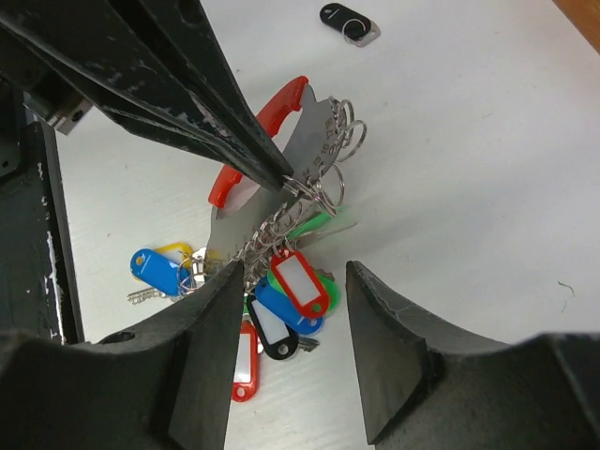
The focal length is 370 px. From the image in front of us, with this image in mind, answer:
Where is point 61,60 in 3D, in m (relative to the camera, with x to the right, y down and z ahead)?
(-0.060, -0.042, 0.091)

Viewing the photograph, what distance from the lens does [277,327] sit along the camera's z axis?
0.761 ft

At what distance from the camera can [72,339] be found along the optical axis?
260mm

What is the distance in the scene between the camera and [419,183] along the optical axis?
0.811ft

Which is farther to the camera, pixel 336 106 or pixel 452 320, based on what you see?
pixel 452 320

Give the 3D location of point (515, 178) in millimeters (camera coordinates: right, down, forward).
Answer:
(140, -31, 236)

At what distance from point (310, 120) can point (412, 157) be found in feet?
0.349

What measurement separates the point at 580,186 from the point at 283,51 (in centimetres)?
23.8

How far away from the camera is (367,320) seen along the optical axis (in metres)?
0.106

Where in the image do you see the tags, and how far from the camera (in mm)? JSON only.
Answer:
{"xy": [295, 277], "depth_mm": 222}

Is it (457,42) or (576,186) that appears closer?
(576,186)

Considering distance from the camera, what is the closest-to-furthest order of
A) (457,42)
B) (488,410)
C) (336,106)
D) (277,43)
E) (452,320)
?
1. (488,410)
2. (336,106)
3. (452,320)
4. (457,42)
5. (277,43)

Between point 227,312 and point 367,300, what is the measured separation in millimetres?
42

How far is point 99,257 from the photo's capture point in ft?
0.909

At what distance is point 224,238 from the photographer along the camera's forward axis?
0.221 meters

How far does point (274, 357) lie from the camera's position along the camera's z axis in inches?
8.88

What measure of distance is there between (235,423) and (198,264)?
10.4 cm

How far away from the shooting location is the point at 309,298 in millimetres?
222
